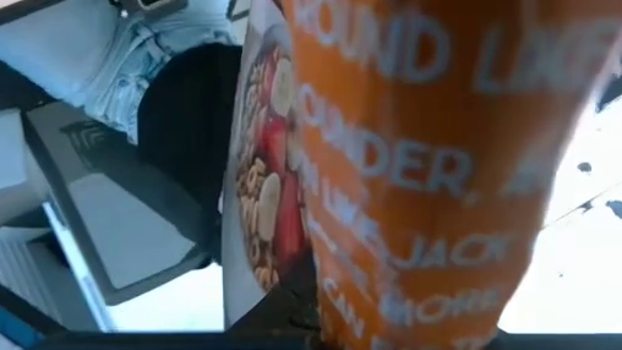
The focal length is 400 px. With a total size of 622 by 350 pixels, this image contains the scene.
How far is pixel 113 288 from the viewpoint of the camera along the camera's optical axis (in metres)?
0.782

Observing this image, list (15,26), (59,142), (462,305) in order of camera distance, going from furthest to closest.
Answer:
(59,142)
(15,26)
(462,305)

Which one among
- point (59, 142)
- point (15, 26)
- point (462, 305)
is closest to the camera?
point (462, 305)

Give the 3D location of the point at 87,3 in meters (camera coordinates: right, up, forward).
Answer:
(-0.229, 0.176, 0.400)

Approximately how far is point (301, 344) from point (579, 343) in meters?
0.025

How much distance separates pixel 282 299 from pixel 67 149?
0.834m

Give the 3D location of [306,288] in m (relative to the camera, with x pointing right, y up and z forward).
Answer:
(-0.001, -0.021, 0.072)

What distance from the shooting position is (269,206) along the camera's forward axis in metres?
0.123

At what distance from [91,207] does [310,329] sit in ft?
2.816

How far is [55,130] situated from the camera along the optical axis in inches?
29.33

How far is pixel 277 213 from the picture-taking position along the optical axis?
0.119 meters

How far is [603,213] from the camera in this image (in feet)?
7.400

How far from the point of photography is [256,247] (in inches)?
5.01

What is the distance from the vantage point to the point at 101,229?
0.796 m

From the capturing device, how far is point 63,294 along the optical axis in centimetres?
215.2

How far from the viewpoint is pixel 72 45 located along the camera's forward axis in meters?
0.451

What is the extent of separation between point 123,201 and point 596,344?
0.869m

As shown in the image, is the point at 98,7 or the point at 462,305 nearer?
the point at 462,305

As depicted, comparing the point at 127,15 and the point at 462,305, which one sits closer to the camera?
the point at 462,305

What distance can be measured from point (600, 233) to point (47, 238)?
321.8 cm

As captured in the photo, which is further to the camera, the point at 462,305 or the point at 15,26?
the point at 15,26

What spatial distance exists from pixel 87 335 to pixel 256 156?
0.101 metres

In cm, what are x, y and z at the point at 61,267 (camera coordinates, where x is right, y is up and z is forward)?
(-141.6, -52.5, 220.7)
